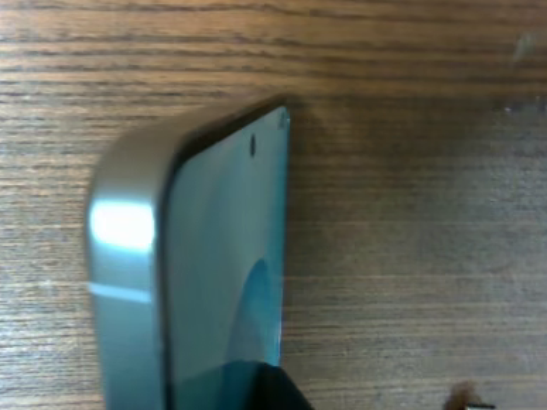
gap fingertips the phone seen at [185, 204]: 60 millimeters
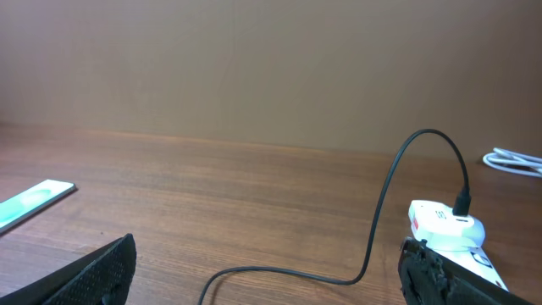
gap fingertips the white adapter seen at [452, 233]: 293 millimeters
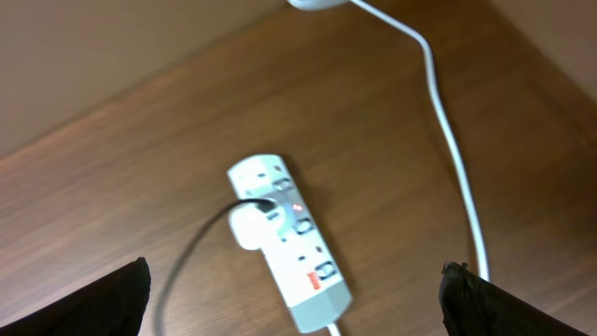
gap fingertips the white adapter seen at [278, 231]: 225 millimeters
